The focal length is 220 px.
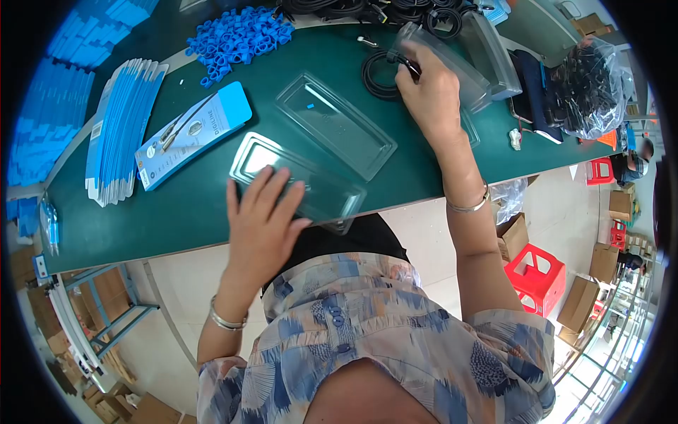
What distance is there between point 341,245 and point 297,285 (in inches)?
4.35

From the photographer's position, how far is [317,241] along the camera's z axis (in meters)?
0.42

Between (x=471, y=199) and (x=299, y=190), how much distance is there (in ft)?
0.71

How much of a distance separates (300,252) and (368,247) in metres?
0.13

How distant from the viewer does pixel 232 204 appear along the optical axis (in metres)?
0.23

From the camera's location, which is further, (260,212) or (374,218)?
(374,218)

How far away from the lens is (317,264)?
0.38m

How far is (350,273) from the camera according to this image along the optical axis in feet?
1.21

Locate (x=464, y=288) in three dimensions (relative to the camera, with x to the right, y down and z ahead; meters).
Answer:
(0.190, 0.118, 0.275)

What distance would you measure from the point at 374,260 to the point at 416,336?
213 mm

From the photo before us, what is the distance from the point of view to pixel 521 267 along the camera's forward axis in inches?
46.74

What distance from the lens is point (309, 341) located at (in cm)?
19.8

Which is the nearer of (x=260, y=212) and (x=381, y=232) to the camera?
(x=260, y=212)

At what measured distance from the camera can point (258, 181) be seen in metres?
0.23

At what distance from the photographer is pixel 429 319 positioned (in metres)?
0.20

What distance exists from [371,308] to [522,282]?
153.6cm

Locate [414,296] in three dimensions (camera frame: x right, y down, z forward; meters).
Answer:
(0.087, 0.100, 0.229)

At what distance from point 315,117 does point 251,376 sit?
0.31m

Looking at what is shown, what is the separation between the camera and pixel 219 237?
265 mm

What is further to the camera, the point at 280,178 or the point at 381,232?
the point at 381,232

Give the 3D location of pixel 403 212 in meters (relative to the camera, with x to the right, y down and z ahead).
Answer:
(0.325, 0.009, 1.072)
